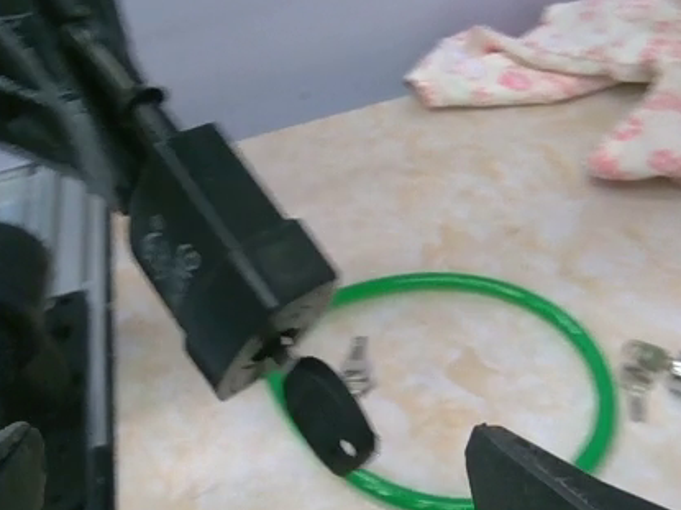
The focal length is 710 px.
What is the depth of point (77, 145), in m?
0.188
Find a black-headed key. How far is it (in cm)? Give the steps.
Pixel: (332, 412)
Endpoints: (293, 365), (361, 466)
Size in pixels = sqrt((361 - 293)^2 + (466 - 365)^2) = 122 px
Actual size ≈ 2.8 cm
Distance = focal length * actual size / size in pixels = 710 * 2.8 / 122 = 16.3 cm
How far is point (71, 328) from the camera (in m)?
0.553
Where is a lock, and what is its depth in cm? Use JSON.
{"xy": [225, 273], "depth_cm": 14.8}
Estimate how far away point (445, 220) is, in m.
0.559
